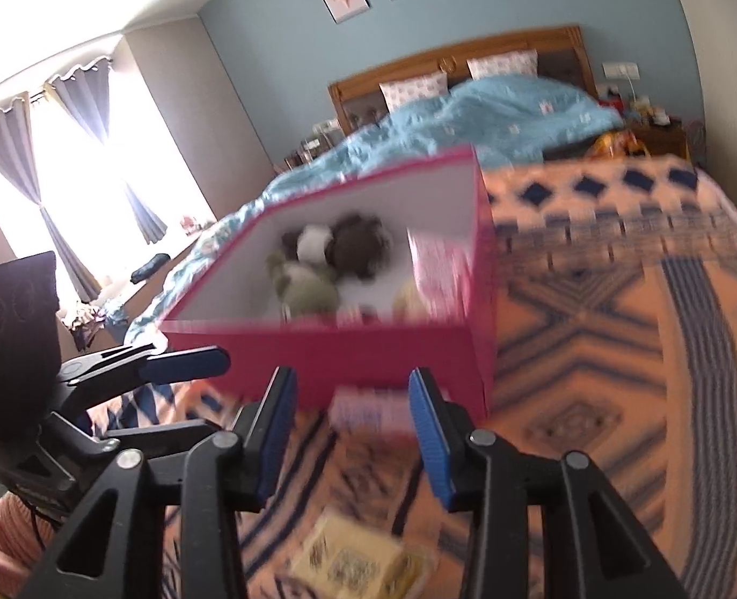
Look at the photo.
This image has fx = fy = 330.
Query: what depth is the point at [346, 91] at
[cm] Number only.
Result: 203.4
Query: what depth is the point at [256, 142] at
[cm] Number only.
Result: 268.9
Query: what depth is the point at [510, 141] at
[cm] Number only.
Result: 105.3
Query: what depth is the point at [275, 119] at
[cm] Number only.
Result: 251.4
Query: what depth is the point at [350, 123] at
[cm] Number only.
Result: 216.8
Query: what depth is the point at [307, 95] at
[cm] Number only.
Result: 223.8
